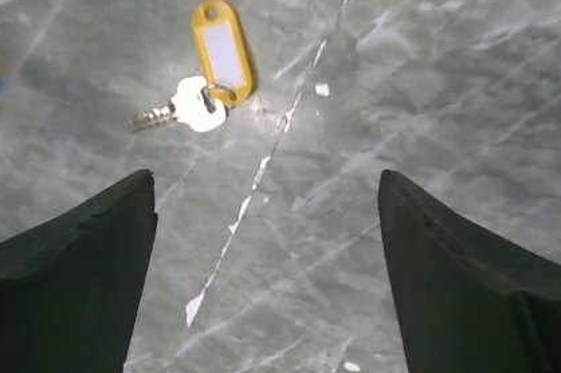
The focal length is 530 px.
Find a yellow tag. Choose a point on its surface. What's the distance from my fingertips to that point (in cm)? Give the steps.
Where the fingertips would meet: pixel (264, 183), depth ≈ 14.9 cm
Yellow tag: pixel (218, 36), depth ≈ 24.1 cm
Ahead = object depth - fingertip depth = 24.1 - 14.9 = 9.2 cm
Right of the fingertips ≈ -2.5 cm
Down from the fingertips ≈ -5.6 cm
Distance = √(ahead² + right² + down²) = √(9.2² + (-2.5)² + (-5.6)²) = 11.1 cm
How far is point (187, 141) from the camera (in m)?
0.26
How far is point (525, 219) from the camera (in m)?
0.23
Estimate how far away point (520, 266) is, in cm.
8.2
